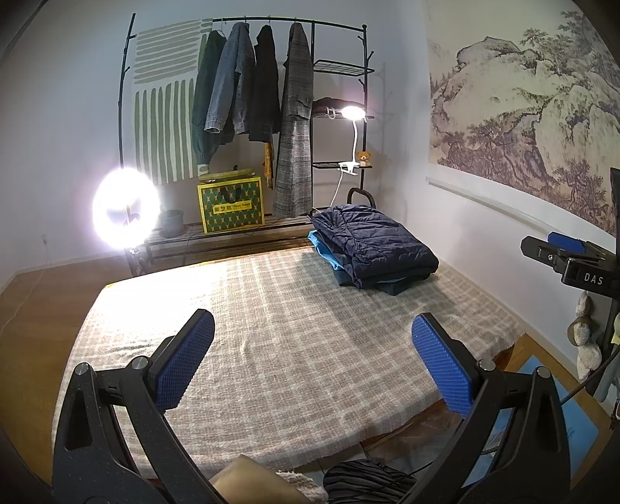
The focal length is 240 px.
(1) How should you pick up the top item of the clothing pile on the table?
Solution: Pinch a thick folded edge gently and lift it slowly so it stays folded and the clothes beneath aren't dragged along.
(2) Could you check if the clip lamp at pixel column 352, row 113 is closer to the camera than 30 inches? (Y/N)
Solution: N
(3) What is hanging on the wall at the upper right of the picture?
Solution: A landscape painting
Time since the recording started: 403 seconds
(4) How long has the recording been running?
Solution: 403 seconds
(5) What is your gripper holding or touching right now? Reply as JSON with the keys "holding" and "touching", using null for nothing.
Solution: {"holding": null, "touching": null}
